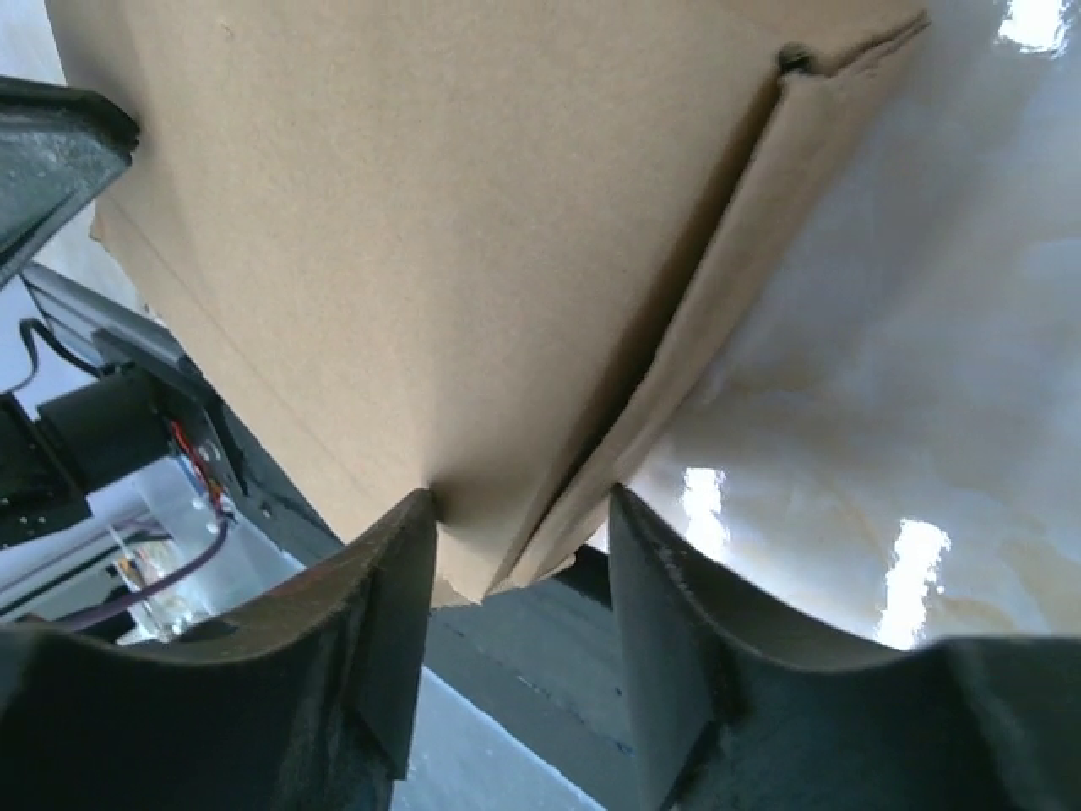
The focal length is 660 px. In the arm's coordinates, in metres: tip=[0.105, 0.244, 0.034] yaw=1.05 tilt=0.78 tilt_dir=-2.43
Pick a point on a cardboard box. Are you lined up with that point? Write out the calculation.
Cardboard box: at (456, 237)
Going straight down, the gripper lands at: (523, 500)
Error right in the picture ~ -0.012 m
Error up in the picture ~ 0.060 m
Picture right, in the arm's axes = (cos(yaw), sin(yaw)) = (cos(1.05), sin(1.05)) = (0.498, 0.867)
Picture up, in the arm's axes = (-sin(yaw), cos(yaw)) = (-0.867, 0.498)
Move = error right * picture right + error up * picture up = -0.012 * (0.498, 0.867) + 0.060 * (-0.867, 0.498) = (-0.058, 0.019) m
New position = tip + move = (0.105, 0.244) + (-0.058, 0.019) = (0.047, 0.263) m
Length of the move = sqrt((-0.058)**2 + 0.019**2) = 0.061 m
Lined up (within 0.02 m)? 0.061 >= 0.02, so no
